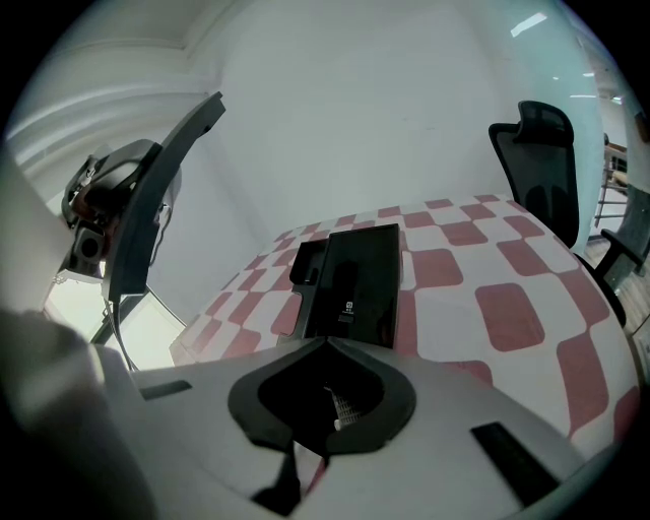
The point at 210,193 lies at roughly 115.4 cm from the camera.
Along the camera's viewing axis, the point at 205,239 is 112.1 cm out.
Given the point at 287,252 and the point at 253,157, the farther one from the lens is the point at 253,157.
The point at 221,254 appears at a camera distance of 124.9 cm.
